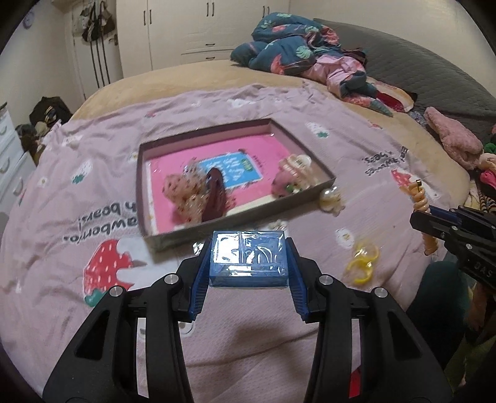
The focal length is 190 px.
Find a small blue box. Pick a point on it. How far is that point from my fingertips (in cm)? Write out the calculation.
Where the fingertips would meet: at (247, 247), depth ≈ 13.1 cm
Small blue box: at (248, 259), depth ≈ 9.5 cm
Forward = object depth - fingertip depth = 9.5 - 13.1 = -3.6 cm
Right of the fingertips ≈ 0.0 cm
Down from the fingertips ≈ -0.3 cm
Total distance = √(forward² + right² + down²) = √((-3.6)² + 0.0² + (-0.3)²) = 3.6 cm
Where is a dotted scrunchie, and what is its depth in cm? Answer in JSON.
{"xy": [183, 192], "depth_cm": 25.7}
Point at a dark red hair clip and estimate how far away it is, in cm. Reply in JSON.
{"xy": [215, 198], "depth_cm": 26.4}
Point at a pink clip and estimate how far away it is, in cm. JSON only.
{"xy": [290, 176], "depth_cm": 29.3}
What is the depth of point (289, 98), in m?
0.61
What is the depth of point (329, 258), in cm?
23.2
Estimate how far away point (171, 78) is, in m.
0.89
